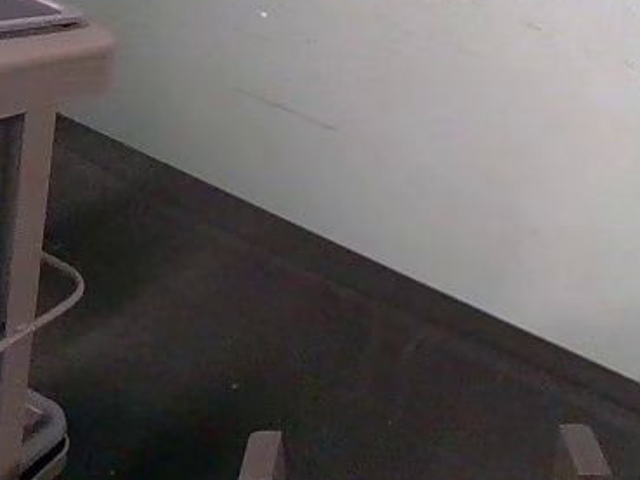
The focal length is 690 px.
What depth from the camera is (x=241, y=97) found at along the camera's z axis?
29.92 inches

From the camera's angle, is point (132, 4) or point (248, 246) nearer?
point (248, 246)

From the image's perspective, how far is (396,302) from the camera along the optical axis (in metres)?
0.399

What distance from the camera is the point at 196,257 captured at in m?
0.390

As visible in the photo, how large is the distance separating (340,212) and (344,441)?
0.482 m

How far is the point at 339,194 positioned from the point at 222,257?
1.247 ft

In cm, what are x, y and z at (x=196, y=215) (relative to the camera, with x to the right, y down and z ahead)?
(-7.4, -1.5, 42.4)

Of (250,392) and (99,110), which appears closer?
(250,392)

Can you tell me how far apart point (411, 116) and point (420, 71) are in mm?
48

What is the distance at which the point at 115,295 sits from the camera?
0.346 m

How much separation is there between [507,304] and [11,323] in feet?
2.039

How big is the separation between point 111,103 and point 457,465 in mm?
659

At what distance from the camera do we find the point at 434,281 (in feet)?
2.497

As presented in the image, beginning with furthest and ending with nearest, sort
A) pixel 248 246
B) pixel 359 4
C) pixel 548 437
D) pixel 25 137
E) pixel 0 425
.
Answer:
pixel 359 4 → pixel 248 246 → pixel 548 437 → pixel 0 425 → pixel 25 137

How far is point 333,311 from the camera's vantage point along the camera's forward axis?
14.94 inches

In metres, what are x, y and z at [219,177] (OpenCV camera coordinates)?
(-0.117, -0.074, 0.813)

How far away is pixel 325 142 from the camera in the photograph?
2.442 feet

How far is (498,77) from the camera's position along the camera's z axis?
64.5 cm

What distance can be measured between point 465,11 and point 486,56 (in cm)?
4.7

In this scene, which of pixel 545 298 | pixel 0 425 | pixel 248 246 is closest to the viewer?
pixel 0 425

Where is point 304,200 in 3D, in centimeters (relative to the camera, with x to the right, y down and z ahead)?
(-1.7, -4.6, 78.3)

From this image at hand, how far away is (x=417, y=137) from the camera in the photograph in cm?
70.1

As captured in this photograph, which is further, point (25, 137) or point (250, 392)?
point (250, 392)
